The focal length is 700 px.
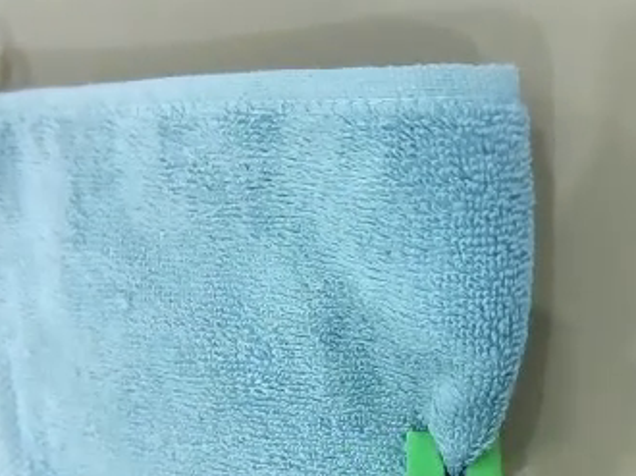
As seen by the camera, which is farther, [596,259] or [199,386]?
[199,386]

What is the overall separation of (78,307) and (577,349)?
0.403ft

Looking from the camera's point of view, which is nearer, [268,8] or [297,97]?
[297,97]

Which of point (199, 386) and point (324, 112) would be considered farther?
point (199, 386)

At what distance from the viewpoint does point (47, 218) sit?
0.173 meters

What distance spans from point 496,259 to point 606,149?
0.034m

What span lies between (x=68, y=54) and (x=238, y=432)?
11.5 centimetres

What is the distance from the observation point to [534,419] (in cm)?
15.1

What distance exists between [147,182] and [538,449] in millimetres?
110

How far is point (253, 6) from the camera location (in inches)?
6.46

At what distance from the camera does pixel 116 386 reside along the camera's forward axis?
0.568 feet

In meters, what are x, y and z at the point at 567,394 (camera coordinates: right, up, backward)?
(0.055, -0.035, -0.147)

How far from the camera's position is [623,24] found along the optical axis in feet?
0.429

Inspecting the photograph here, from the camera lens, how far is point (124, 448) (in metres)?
0.175

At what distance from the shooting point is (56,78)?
0.193 m

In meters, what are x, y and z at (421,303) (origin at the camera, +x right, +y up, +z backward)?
(0.020, -0.013, -0.137)

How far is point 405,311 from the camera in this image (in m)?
0.139

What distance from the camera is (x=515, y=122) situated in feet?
0.420

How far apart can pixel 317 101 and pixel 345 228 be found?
0.026 meters

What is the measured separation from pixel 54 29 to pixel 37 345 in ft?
0.294

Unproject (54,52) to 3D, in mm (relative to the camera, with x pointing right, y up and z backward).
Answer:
(-78, 54, -192)
